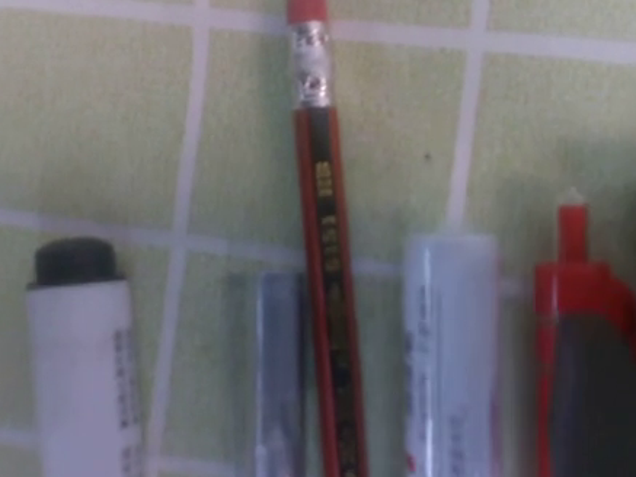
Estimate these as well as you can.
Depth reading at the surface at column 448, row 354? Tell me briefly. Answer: About 139 mm.
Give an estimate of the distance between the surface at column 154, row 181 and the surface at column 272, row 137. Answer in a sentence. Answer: That's roughly 24 mm.
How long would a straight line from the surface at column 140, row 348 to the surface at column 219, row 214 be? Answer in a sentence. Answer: That's roughly 29 mm.
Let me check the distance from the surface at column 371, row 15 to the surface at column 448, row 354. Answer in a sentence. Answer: The distance is about 61 mm.
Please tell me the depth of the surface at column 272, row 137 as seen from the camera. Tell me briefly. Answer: 160 mm.
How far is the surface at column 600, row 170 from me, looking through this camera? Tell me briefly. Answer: 146 mm from the camera.
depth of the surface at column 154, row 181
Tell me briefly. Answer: 165 mm.
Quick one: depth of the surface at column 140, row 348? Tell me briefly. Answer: 166 mm from the camera.
